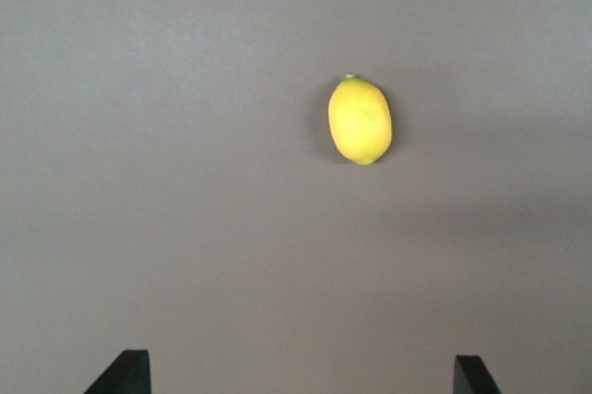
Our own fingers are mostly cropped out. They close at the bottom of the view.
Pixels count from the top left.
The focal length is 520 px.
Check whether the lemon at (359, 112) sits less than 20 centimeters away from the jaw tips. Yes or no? no
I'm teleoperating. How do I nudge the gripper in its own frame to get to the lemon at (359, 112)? 3.4 centimeters to the right, 10.3 centimeters up, 35.0 centimeters forward
